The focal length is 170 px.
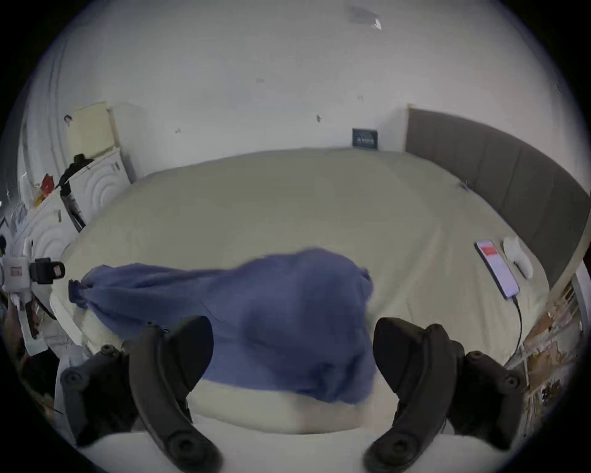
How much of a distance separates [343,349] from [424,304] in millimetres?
148

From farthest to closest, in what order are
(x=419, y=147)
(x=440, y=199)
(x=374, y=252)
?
(x=419, y=147)
(x=440, y=199)
(x=374, y=252)

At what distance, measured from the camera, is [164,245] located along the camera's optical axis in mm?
338

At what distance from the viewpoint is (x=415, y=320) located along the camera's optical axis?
0.630 feet

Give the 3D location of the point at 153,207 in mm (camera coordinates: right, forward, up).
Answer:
(-538, 517, 111)

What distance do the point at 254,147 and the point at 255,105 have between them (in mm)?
281

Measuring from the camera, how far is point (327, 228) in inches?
13.84

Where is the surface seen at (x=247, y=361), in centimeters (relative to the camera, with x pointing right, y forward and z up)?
(-5.4, 16.1, -14.1)

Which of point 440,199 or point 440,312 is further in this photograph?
point 440,199

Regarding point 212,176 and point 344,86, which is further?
point 344,86

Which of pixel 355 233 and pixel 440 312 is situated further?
pixel 355 233

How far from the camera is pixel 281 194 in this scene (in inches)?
18.78

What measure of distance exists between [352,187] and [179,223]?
19.69 inches

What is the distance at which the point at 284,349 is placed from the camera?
6.89 inches

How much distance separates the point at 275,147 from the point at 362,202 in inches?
33.15

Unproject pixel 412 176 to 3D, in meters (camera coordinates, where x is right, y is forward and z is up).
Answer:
(0.434, 0.533, 0.224)

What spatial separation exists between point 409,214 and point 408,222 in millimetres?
40

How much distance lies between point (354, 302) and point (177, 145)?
1.43 meters

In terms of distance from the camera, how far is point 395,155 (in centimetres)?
76.2

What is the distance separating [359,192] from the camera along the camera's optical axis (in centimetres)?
46.4

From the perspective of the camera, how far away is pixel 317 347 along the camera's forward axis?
0.575ft

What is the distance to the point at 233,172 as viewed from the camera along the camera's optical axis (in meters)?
0.69

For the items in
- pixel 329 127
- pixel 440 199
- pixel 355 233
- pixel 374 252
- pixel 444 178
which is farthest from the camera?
pixel 329 127
